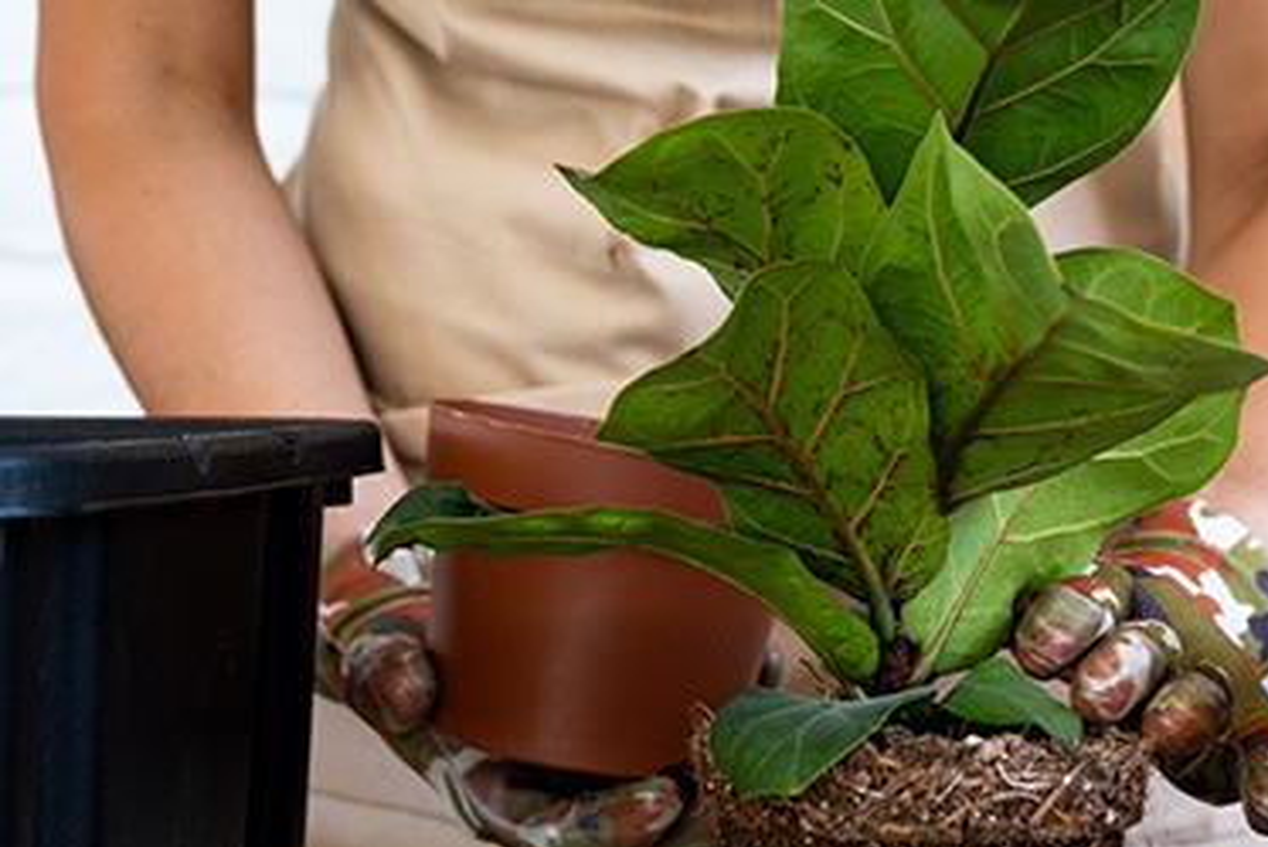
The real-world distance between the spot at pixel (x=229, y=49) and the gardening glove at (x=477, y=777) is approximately 52 cm.
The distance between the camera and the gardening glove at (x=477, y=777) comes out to 111 cm.
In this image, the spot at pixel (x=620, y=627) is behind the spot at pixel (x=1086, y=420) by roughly 18 cm.
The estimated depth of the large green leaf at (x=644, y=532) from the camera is 89 cm.
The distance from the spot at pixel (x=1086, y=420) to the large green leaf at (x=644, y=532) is 14 cm.
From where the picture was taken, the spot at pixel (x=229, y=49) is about 147 cm away.
